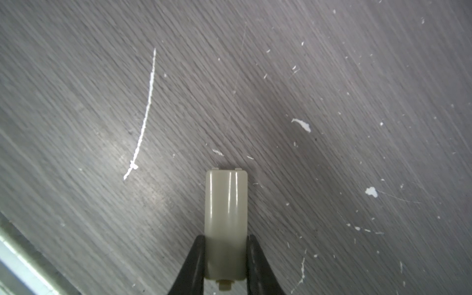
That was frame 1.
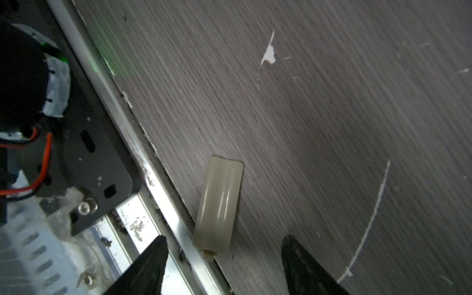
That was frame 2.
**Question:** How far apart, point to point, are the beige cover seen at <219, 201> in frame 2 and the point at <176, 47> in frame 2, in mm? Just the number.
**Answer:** 105

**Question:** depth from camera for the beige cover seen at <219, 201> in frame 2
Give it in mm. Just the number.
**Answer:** 111

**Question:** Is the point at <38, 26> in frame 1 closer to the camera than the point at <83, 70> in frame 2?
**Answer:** Yes.

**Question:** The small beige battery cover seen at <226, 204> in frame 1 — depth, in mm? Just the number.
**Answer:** 88

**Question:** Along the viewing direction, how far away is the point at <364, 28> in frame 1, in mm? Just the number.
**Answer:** 124

